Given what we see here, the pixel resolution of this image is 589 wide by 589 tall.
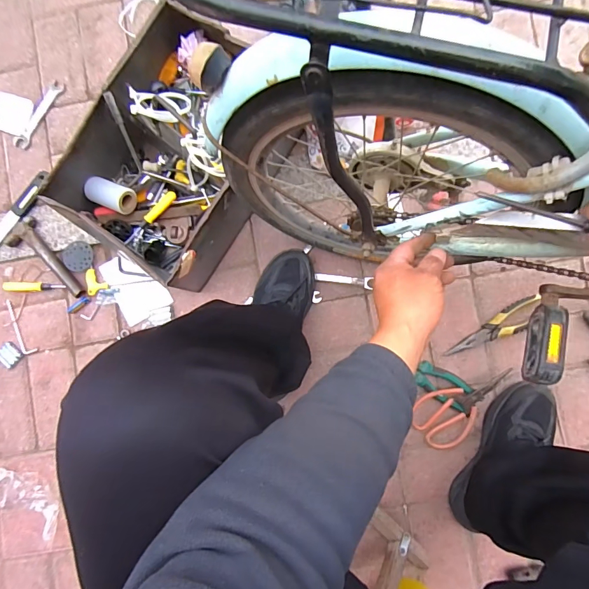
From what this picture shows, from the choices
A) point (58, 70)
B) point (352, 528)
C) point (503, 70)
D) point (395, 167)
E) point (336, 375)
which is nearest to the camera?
point (503, 70)

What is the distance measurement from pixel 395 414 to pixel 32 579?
0.837 meters

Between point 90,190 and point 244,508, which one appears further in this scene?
point 90,190

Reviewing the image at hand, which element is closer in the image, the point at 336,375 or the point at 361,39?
the point at 361,39

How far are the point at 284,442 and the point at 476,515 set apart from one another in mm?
519

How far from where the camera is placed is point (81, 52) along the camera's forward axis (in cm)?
75.4

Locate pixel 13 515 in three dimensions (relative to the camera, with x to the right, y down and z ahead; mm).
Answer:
(-562, 442, 734)

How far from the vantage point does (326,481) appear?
10.49 inches

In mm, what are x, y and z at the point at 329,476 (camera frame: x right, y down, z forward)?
(24, 130, 269)

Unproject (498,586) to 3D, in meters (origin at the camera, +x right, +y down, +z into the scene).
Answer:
(0.222, 0.319, 0.418)

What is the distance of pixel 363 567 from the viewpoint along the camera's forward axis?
2.302ft

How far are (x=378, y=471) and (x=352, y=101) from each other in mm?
312

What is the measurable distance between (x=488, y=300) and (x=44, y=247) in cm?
87.3

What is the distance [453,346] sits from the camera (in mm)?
716

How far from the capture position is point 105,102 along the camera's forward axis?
0.594 meters

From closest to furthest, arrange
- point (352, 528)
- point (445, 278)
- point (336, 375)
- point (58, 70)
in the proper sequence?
point (352, 528) → point (336, 375) → point (445, 278) → point (58, 70)

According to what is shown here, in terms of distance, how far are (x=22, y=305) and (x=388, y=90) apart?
79.7cm

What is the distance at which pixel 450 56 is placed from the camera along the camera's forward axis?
225 mm

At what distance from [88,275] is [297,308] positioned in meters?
0.434

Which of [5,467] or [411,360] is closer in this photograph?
[411,360]

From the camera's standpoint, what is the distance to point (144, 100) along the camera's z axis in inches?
23.63

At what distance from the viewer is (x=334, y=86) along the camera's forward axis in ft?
1.062

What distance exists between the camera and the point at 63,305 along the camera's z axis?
761mm
